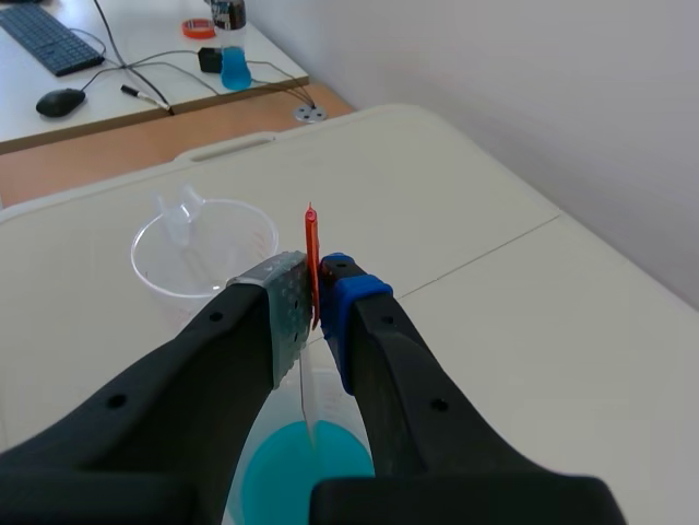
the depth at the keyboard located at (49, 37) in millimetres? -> Approx. 1041 millimetres.
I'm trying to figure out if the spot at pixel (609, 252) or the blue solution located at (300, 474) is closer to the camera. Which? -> The blue solution located at (300, 474).
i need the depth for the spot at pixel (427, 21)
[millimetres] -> Approx. 724 millimetres.
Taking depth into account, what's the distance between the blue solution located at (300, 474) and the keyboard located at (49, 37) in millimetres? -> Approx. 1263 millimetres.
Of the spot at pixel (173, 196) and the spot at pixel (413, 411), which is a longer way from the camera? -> The spot at pixel (173, 196).
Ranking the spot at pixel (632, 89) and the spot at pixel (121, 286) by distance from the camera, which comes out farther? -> The spot at pixel (632, 89).
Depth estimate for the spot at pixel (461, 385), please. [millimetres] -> Approx. 337 millimetres.
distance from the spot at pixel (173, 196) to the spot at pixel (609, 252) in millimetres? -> Approx. 460 millimetres.
